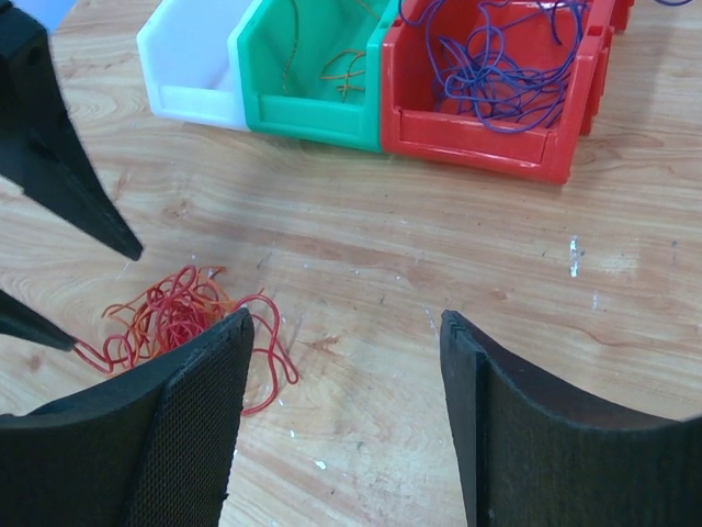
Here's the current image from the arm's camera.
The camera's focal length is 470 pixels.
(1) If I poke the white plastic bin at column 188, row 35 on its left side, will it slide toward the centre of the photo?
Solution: yes
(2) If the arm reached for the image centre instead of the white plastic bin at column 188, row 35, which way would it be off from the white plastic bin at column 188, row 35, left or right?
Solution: right
